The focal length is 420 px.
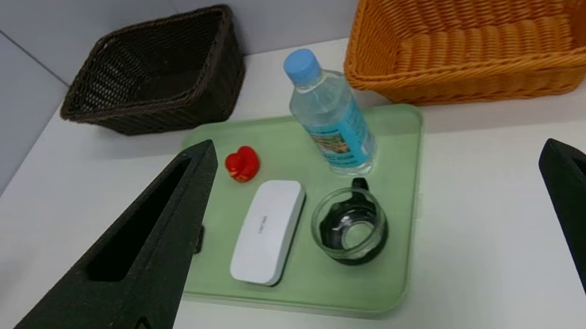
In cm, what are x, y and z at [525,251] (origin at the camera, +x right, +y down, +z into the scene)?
(22.0, 8.3, 37.5)

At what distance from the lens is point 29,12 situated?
811 millimetres

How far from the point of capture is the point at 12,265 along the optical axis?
0.715 m

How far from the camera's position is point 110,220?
66.7 centimetres

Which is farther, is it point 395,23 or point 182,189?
point 395,23

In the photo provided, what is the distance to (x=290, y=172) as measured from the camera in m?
0.558

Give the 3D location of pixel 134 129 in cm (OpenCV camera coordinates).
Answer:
(-26.0, -5.8, 73.2)

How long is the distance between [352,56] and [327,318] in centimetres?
30.0

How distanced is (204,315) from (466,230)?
1.024 feet

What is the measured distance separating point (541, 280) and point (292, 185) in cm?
28.3

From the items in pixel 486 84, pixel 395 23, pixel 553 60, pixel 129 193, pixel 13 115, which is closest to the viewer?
pixel 553 60

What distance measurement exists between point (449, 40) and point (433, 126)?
145 millimetres

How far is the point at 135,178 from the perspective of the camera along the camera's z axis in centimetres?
69.8

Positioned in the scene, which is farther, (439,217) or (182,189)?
(439,217)

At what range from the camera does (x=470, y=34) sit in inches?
21.55

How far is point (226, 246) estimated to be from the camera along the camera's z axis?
0.538m

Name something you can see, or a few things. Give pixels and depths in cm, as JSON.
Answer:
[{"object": "tabletop", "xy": [486, 247], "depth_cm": 39.3}]

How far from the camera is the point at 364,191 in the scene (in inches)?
17.38
